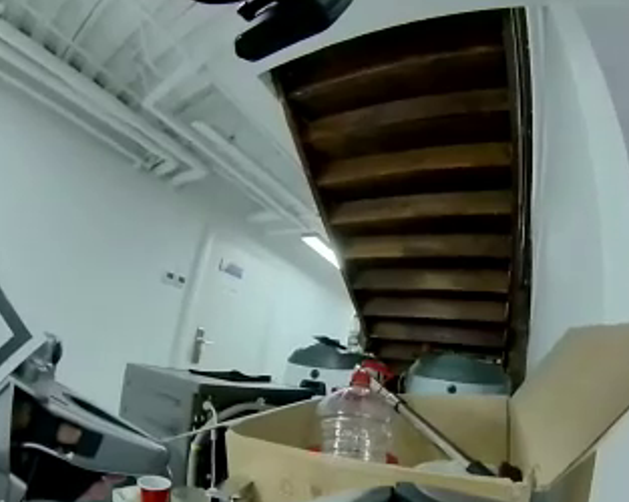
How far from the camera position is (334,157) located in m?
2.022

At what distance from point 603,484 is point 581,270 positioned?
1.765 feet

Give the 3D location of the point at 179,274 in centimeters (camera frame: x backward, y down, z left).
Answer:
(-274.2, 16.8, 120.0)

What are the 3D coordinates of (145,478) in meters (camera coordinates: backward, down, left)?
(-0.553, 0.478, 0.420)

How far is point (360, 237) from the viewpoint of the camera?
7.420ft

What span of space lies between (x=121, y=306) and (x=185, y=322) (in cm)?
57.9

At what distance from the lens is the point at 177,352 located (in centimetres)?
259.7

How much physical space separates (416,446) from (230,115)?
241.0 cm

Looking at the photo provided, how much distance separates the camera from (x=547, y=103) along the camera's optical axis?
3.878ft

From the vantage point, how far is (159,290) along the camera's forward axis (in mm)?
2579

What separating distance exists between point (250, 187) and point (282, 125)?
33.37 inches

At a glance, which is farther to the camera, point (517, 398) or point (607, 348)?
point (517, 398)

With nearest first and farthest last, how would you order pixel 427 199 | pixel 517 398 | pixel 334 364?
pixel 517 398, pixel 334 364, pixel 427 199

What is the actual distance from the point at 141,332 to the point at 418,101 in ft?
8.412

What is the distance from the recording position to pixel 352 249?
89.19 inches

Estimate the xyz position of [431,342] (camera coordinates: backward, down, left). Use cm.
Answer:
(-234.2, 75.3, -97.2)

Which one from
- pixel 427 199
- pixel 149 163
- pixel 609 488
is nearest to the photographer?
pixel 609 488

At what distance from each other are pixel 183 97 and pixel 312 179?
3.254 ft

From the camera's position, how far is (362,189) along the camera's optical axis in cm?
200.7

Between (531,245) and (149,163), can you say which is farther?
(149,163)

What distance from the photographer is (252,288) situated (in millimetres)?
3333

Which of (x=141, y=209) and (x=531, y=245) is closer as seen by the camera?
(x=531, y=245)

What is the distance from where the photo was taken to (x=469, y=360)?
4.036 feet
